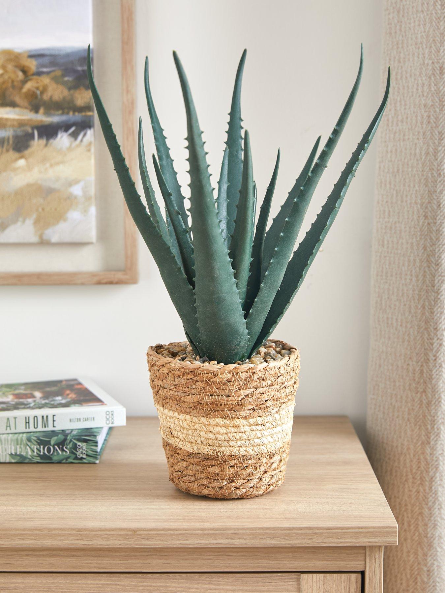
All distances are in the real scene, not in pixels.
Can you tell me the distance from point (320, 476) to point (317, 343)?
0.97 ft

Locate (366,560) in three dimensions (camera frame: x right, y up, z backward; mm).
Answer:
(157, -289, -561)

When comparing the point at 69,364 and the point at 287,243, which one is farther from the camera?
the point at 69,364

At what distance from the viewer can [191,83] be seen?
0.87 meters

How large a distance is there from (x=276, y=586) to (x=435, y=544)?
283mm

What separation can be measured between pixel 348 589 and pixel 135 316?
21.4 inches

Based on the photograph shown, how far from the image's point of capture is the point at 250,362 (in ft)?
1.97

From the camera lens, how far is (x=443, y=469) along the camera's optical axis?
2.34 feet

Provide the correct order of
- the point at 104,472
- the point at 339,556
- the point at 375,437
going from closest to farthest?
the point at 339,556, the point at 104,472, the point at 375,437

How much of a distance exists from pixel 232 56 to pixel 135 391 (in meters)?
0.61

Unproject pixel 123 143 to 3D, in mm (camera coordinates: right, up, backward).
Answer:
(-168, 259, -870)

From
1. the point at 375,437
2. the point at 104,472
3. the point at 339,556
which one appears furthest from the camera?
the point at 375,437

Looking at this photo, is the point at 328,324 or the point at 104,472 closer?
the point at 104,472

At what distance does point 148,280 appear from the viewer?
910mm

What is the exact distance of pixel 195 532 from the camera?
1.77 ft

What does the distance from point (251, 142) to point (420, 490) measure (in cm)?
61

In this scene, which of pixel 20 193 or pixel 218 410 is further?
pixel 20 193

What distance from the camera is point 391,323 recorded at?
79 centimetres

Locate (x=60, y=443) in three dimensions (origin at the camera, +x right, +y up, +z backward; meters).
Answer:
(-0.23, -0.21, -0.73)

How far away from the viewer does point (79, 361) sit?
3.05 feet

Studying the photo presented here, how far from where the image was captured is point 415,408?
2.42 ft

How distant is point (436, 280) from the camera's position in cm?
71

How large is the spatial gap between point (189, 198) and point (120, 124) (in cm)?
45
